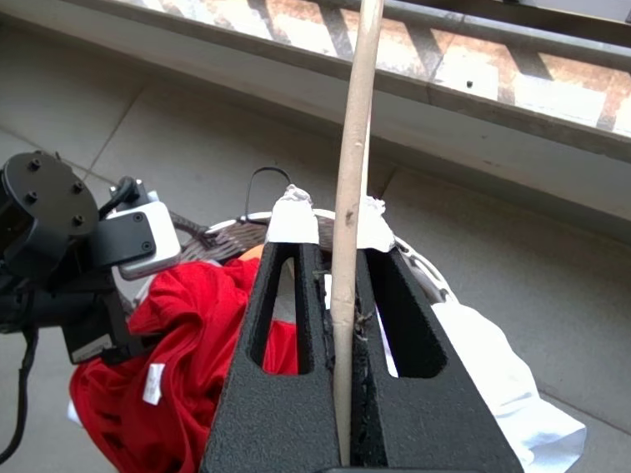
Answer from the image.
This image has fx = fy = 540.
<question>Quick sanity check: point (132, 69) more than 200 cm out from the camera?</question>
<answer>no</answer>
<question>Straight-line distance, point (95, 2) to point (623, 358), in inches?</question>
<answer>approximately 37.0 in</answer>
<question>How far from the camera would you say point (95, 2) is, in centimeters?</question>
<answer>approximately 87.1 cm</answer>
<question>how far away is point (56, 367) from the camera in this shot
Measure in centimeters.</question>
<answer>approximately 95.7 cm</answer>
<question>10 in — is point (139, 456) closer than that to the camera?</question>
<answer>no</answer>
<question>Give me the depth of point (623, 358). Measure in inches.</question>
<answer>approximately 27.4 in</answer>
